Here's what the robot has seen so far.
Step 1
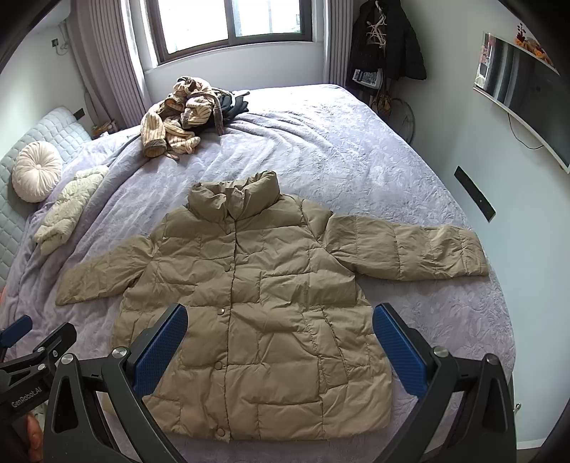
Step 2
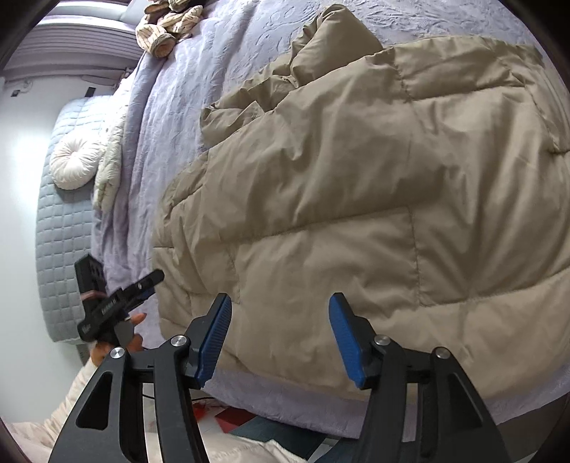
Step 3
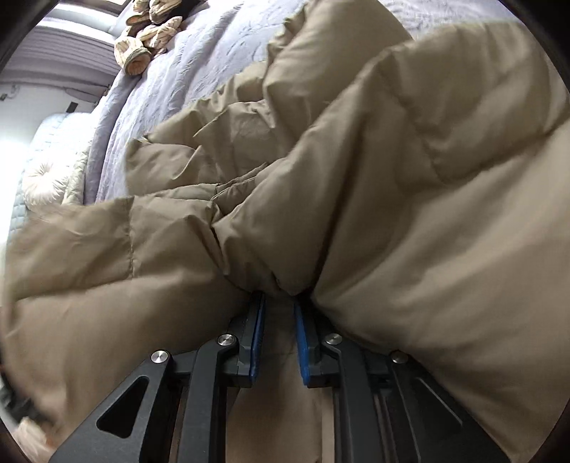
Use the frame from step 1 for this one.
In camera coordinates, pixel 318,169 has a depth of 672 millimetres.
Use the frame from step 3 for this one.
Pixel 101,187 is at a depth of 484 millimetres.
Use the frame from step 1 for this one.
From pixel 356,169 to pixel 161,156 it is 803 millimetres.
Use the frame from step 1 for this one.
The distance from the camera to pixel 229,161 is 728 millimetres.
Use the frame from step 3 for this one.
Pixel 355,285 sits 80 millimetres from the camera.
